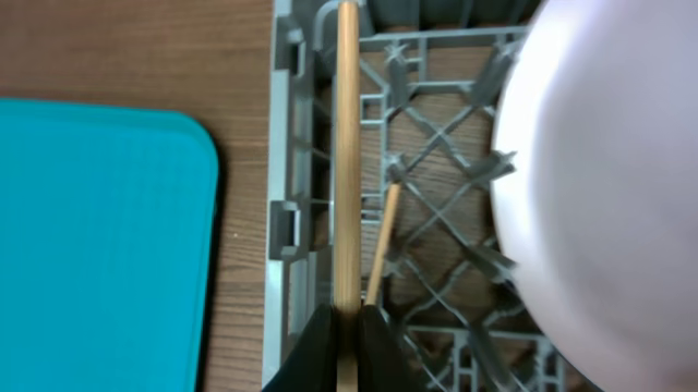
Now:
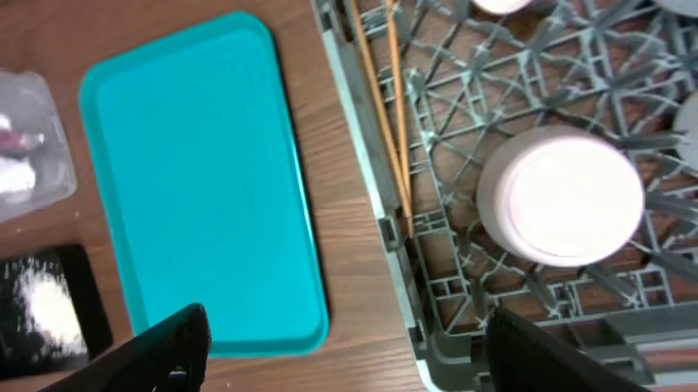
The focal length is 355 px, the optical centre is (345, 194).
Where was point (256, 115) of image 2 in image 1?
[167, 253]
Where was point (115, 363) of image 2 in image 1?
on the gripper
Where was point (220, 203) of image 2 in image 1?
[80, 349]
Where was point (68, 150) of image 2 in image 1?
out of view
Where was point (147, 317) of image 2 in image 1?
out of view
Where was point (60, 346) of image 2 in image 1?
out of view
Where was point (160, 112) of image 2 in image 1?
[42, 193]
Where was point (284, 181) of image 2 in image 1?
[175, 356]
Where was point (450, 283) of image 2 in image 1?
out of view
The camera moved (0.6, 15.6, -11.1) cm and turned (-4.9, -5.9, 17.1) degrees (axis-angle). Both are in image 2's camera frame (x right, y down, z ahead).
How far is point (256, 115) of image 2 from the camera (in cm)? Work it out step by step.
Match in image 1: (167, 253)
Lens distortion: small
With the camera's turn undone = (167, 253) rotated by (4.9, 5.9, -17.1) degrees = (232, 262)
Parallax in y = 262 − 115 = 147 px
Pixels from centre = 262 − 194 = 68 px
Depth = (focal length × move down − pixels from centre × move ahead) ÷ parallax = (355 × 15.6 − 68 × (-11.1)) ÷ 147 = (5538 − (-754.8)) ÷ 147 = 6292.8 ÷ 147 = 42.8 cm
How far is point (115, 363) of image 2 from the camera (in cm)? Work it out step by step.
Match in image 1: it moves with the camera, so can't triangulate
Estimated depth ≈ 6.4 cm
